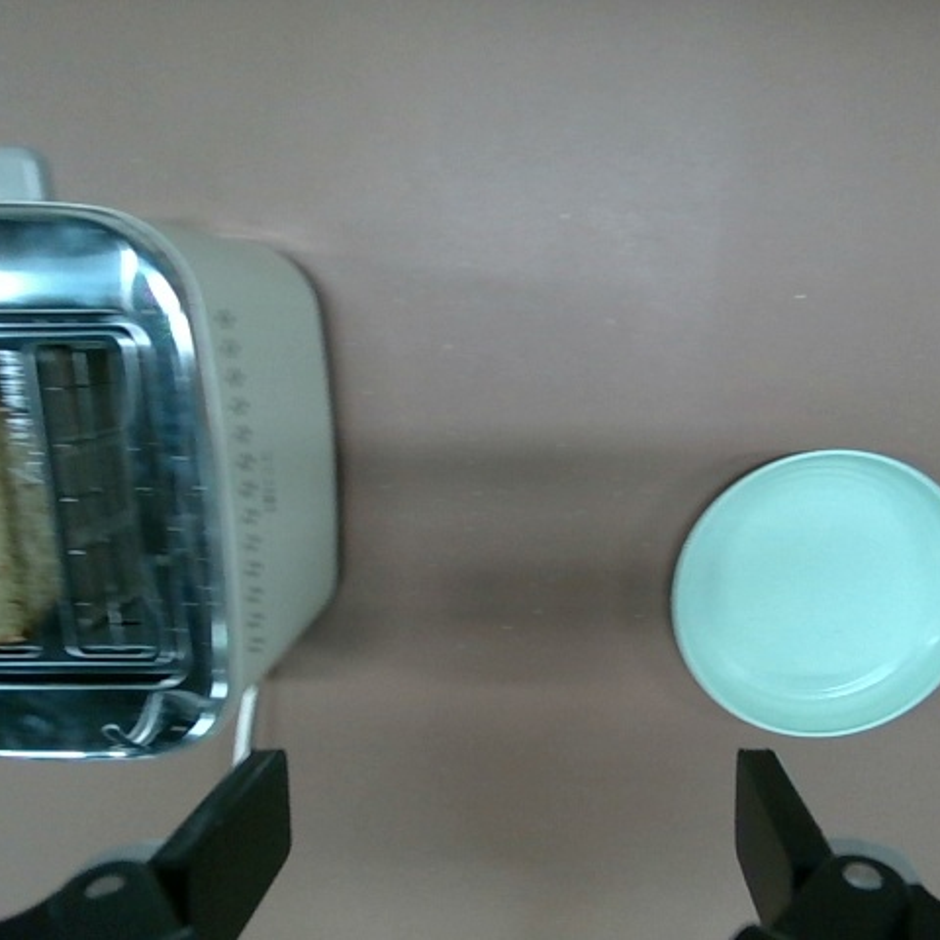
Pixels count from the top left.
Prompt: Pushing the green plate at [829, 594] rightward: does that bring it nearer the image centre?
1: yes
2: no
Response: 2

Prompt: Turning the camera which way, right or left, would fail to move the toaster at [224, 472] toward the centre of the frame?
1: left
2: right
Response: 2

